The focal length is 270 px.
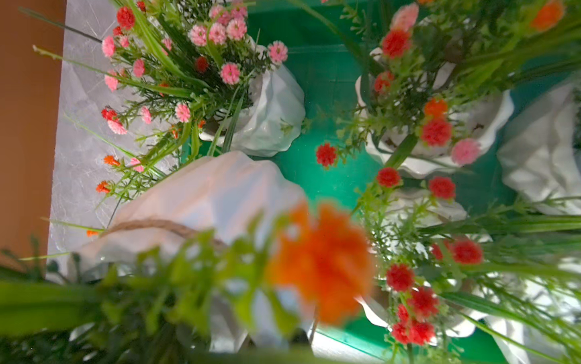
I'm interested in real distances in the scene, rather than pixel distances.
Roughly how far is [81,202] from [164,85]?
0.395 m

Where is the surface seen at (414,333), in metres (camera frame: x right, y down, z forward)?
(0.051, 0.059, 0.113)

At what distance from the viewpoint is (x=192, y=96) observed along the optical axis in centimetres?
16.4

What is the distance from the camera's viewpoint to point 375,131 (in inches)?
6.03

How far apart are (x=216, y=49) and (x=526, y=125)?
0.189m

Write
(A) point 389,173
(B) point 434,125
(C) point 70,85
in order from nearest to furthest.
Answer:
1. (B) point 434,125
2. (A) point 389,173
3. (C) point 70,85

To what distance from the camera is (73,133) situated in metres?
0.443

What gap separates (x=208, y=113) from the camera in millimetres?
183

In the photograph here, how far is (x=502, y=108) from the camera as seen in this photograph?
15.4 centimetres

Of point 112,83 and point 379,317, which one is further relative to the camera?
point 379,317

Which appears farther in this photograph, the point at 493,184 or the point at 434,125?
the point at 493,184

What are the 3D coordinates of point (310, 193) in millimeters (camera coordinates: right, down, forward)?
(20, 11, 276)

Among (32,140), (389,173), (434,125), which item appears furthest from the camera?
(32,140)

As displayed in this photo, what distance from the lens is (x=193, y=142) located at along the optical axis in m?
0.173

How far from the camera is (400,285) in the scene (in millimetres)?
109

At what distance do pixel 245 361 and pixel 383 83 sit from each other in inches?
5.03

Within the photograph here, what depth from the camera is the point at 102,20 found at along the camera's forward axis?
1.348 ft

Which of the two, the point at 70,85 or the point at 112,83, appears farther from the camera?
the point at 70,85

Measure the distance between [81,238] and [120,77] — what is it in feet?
1.353

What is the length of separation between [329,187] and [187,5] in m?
0.179

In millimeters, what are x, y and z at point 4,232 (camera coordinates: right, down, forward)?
(-519, 86, 463)

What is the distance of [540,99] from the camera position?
0.172 metres

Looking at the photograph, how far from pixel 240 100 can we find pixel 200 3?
57 millimetres
